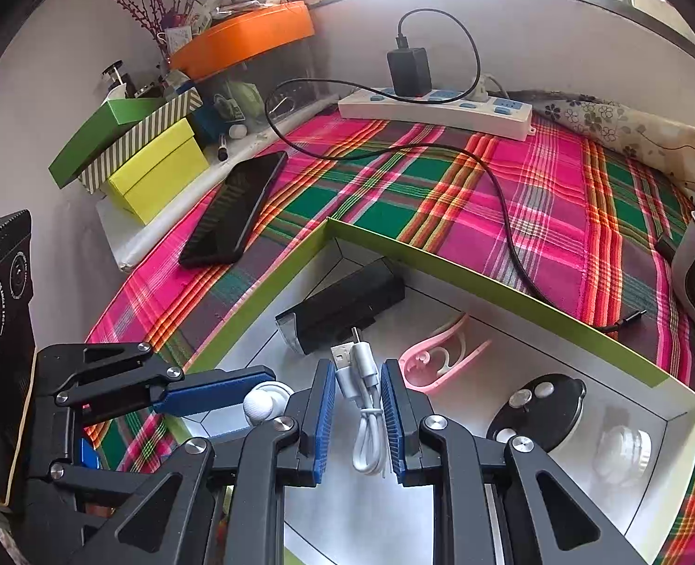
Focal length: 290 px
Question: In this picture, how far from the camera is the spot at [181, 209]? Measure in cm.
Answer: 33.0 cm

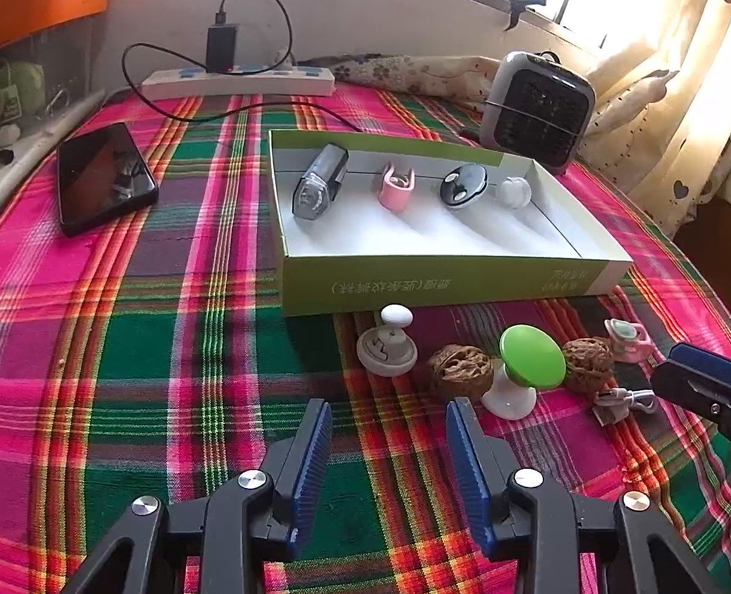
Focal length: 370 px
Question: In this picture, how far from the camera is the spot at [449, 584]? Measure in cm.
Answer: 9.9 cm

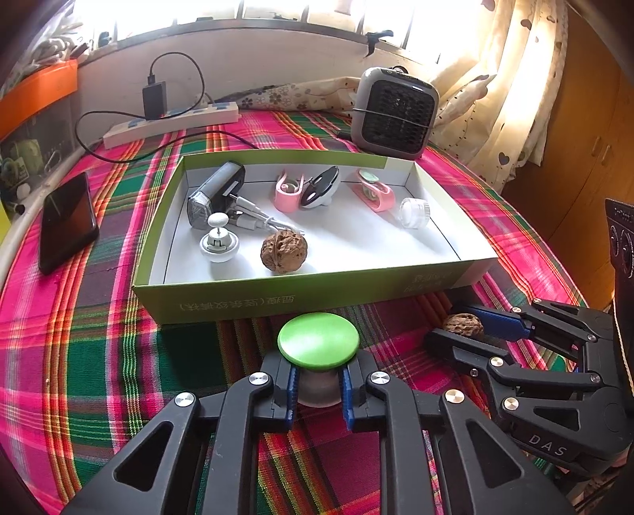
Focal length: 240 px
Question: In this picture, how far from the camera is the spot at [262, 154]? Measure in cm.
Answer: 19.9 cm

